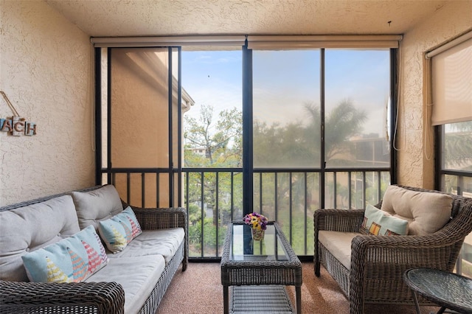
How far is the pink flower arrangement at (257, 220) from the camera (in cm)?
205.1
